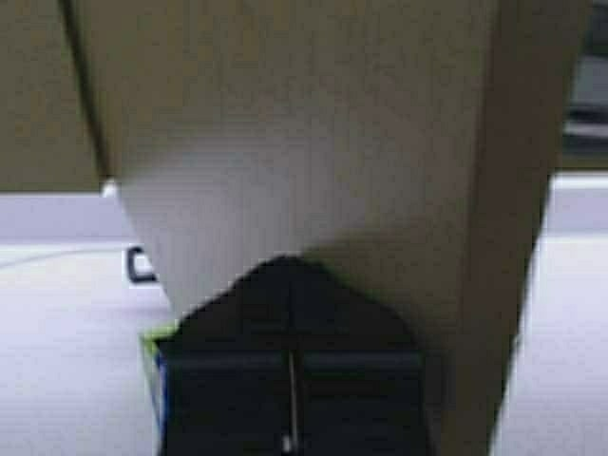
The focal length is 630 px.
Tell me the distance between the camera and the surface at (9,47).
1. 44.4 centimetres 2. 26.8 centimetres
1
Are the camera and the surface at (23,56) less than 30 centimetres apart?
1. Yes 2. No
2
What's the camera depth reading for the surface at (70,101)?
1. 65.7 centimetres 2. 46.8 centimetres 3. 92.2 centimetres
2
Depth reading at the surface at (98,142)?
1. 4.9 centimetres 2. 50.6 centimetres 3. 23.2 centimetres 4. 10.7 centimetres
2
How far apart, point to point, are the surface at (70,101) and the surface at (98,142)?
1. 4.7 centimetres 2. 17.4 centimetres 3. 2.4 centimetres 4. 9.0 centimetres
1
What's the depth to the surface at (22,56)?
1. 44.7 centimetres 2. 84.6 centimetres
1
